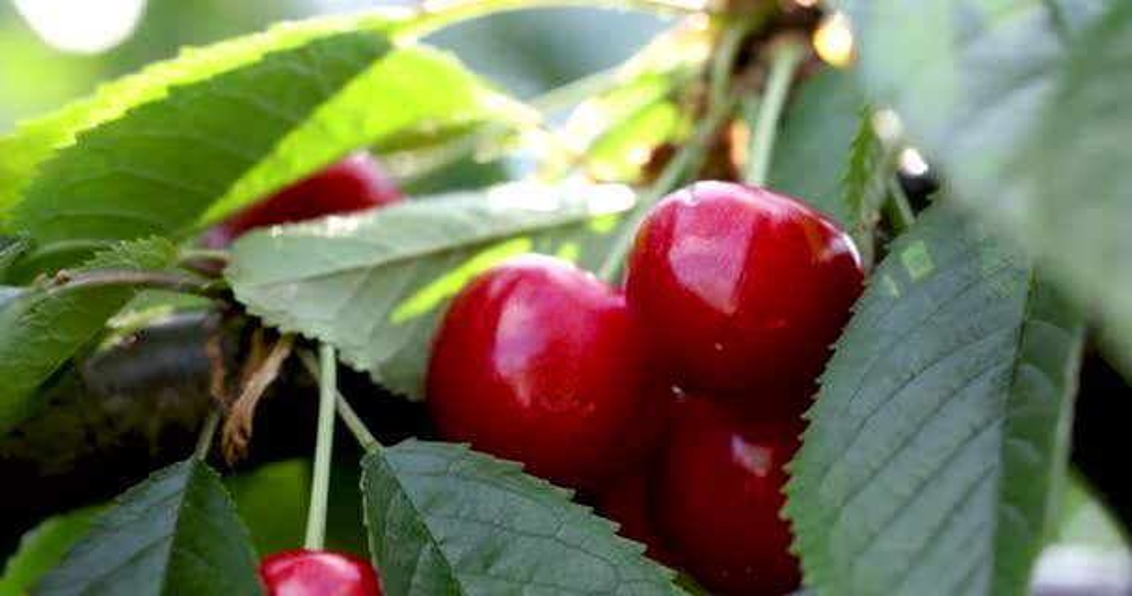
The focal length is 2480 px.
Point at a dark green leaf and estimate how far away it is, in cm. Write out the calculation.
Pixel: (241, 138)
Endpoints: (13, 220), (457, 64)
Size in the image = sqrt((457 - 13)^2 + (220 - 64)^2) = 471 px
Physical size ≈ 5.2 cm
Distance from the camera = focal length * physical size / size in the image = 2480 * 5.2 / 471 = 27.4 cm
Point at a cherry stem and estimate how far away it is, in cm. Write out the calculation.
Pixel: (323, 449)
Endpoints: (315, 550), (330, 345)
Size in the image = sqrt((330 - 315)^2 + (550 - 345)^2) = 206 px
Physical size ≈ 2.0 cm
Distance from the camera = focal length * physical size / size in the image = 2480 * 2.0 / 206 = 24.1 cm
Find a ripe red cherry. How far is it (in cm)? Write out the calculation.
Pixel: (546, 373)
Endpoints: (453, 302), (646, 453)
Size in the image = sqrt((646 - 453)^2 + (453 - 302)^2) = 245 px
Physical size ≈ 2.4 cm
Distance from the camera = focal length * physical size / size in the image = 2480 * 2.4 / 245 = 24.3 cm
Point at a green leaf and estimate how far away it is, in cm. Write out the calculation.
Pixel: (408, 267)
Endpoints: (248, 308), (632, 203)
Size in the image = sqrt((632 - 248)^2 + (308 - 203)^2) = 398 px
Physical size ≈ 4.3 cm
Distance from the camera = focal length * physical size / size in the image = 2480 * 4.3 / 398 = 26.8 cm
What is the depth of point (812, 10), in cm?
31.7
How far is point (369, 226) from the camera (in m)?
0.274
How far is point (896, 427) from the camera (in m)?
0.219
